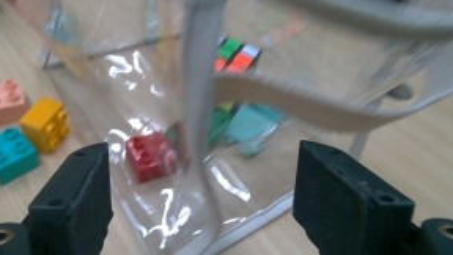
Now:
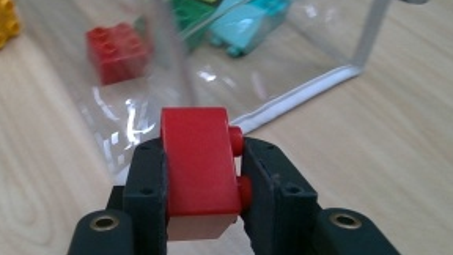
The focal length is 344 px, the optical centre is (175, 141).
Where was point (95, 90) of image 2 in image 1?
[133, 188]
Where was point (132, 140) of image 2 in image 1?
[165, 235]
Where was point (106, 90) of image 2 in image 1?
[142, 188]
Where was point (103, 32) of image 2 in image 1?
[140, 141]
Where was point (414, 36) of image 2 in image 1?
[401, 132]
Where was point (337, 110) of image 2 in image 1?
hidden
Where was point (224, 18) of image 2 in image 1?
[238, 125]
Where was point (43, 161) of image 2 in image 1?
hidden
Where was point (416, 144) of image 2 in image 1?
hidden
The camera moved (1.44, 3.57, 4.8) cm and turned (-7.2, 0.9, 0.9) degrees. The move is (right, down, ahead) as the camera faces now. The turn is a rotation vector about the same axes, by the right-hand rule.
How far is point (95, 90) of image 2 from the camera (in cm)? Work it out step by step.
In image 1: (133, 188)
Lens distortion: small
Without the rotation = (133, 188) rotated by (7.2, -0.9, -0.9) degrees = (128, 145)
Parallax in y = 145 − 90 = 55 px
Pixels from centre = 145 − 141 = 4 px
Depth = (focal length × move down − pixels from centre × move ahead) / parallax = (344 × 3.57 − 4 × 4.8) / 55 = (1228.08 − 19.2) / 55 = 1208.88 / 55 = 22.0 cm
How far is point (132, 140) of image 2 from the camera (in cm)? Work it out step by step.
In image 1: (165, 235)
Lens distortion: small
Without the rotation = (165, 235) rotated by (7.2, -0.9, -0.9) degrees = (161, 190)
Parallax in y = 190 − 140 = 50 px
Pixels from centre = 190 − 141 = 49 px
Depth = (focal length × move down − pixels from centre × move ahead) / parallax = (344 × 3.57 − 49 × 4.8) / 50 = (1228.08 − 235.2) / 50 = 992.88 / 50 = 19.9 cm
